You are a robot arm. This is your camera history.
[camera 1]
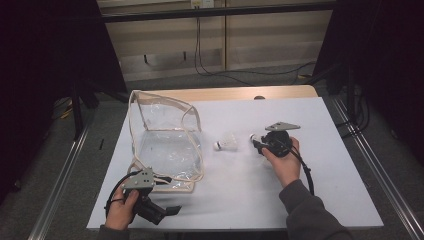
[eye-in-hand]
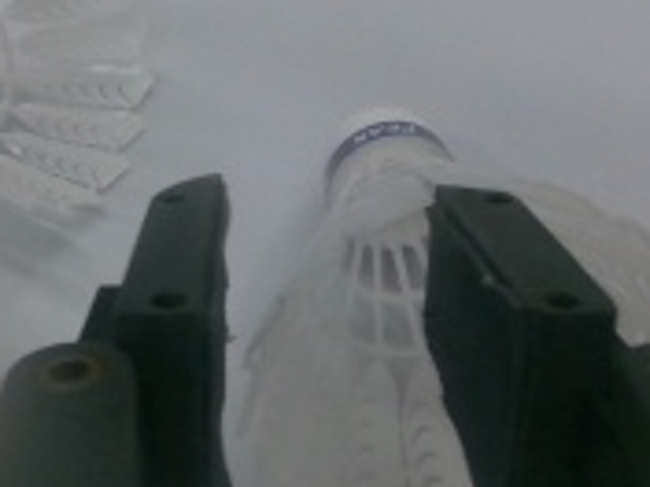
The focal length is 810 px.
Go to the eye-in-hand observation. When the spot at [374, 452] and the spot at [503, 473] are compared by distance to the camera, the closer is the spot at [503, 473].
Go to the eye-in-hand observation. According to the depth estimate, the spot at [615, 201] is 17.7cm from the camera.
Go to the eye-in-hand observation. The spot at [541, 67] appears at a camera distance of 19.6cm.
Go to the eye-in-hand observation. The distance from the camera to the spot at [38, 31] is 18.5cm.
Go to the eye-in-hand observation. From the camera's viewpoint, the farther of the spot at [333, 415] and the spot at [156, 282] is the spot at [333, 415].
